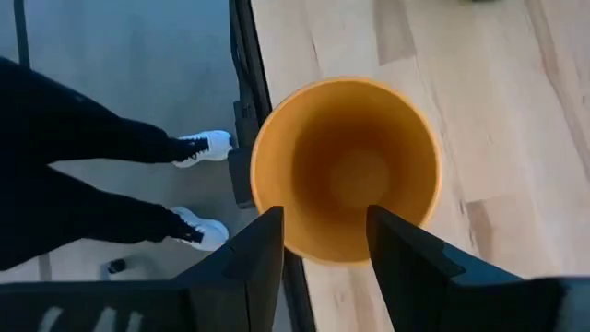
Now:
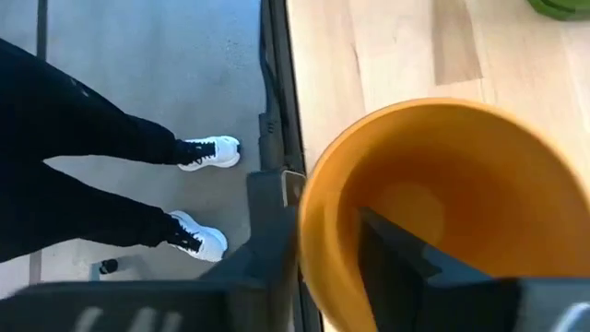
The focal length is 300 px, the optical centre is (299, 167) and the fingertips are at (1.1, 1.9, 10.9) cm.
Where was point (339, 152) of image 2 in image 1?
[278, 123]
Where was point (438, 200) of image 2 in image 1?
[384, 163]
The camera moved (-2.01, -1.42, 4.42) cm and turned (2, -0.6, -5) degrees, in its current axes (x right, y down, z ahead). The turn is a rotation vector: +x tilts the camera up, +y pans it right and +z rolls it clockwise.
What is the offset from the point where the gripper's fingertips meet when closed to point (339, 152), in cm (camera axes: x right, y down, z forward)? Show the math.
Same point in image 1: (278, 123)
Lens distortion: small
Corrected for the turn = (278, 123) rotated by (-2, 0.6, 5) degrees = (285, 132)
Disparity in x = 285 - 339 = -54 px
Pixels from centre = 285 - 299 = -14 px
Depth = (focal length × move right - pixels from centre × move ahead) / disparity = (300 × (-2.01) - (-14) × 4.42) / (-54) = (-603 - (-61.88)) / (-54) = -541.12 / (-54) = 10.0 cm
Right of the camera = (x - centre x) × depth / focal length = (339 - 299) × 10.0 / 300 = 1.3 cm
Down from the camera = (y - centre y) × depth / focal length = (152 - 167) × 10.0 / 300 = -0.5 cm
From the fingertips = (right, down, depth) - fingertips = (1.3, -0.5, 10.0) - (1.1, 1.9, 10.9) = (0.2, -2.4, -0.9) cm
Would the fingertips close on that exact spot? no
